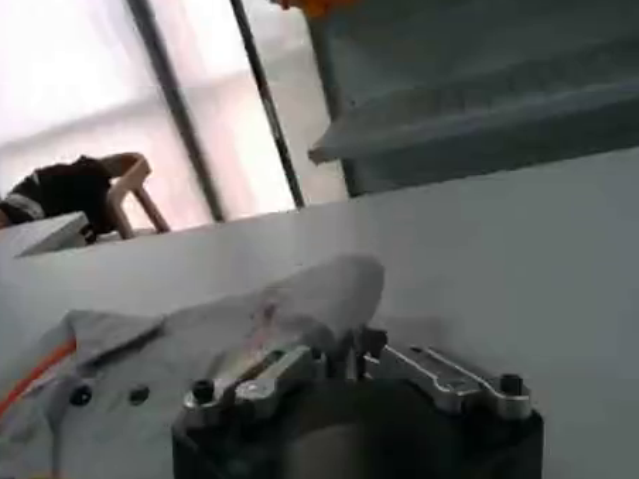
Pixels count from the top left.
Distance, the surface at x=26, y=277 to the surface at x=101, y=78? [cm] 149.6 cm.
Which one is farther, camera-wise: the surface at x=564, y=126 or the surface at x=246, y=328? The surface at x=564, y=126.
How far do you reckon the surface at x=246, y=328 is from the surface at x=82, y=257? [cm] 45.9 cm.
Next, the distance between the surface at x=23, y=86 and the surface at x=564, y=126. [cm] 212.0 cm.
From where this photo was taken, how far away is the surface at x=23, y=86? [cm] 202.7 cm.
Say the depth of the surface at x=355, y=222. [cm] 50.2 cm.
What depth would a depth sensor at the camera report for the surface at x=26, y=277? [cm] 67.4 cm.
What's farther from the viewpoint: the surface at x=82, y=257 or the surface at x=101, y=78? The surface at x=101, y=78.
